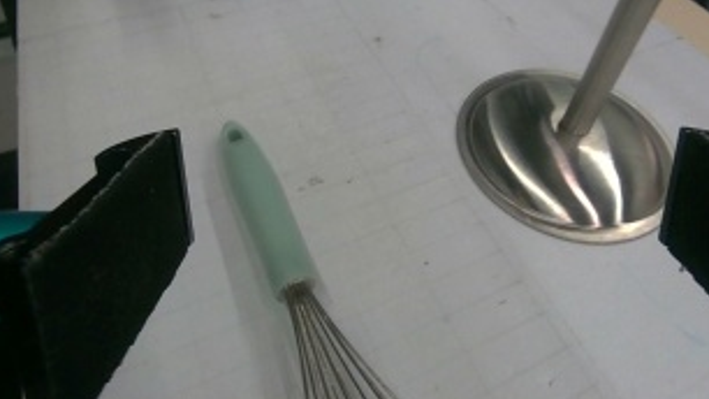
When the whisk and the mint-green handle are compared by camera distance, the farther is the mint-green handle.
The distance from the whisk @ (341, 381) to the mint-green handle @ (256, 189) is 10.8 cm.
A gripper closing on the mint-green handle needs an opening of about 2.5 cm.
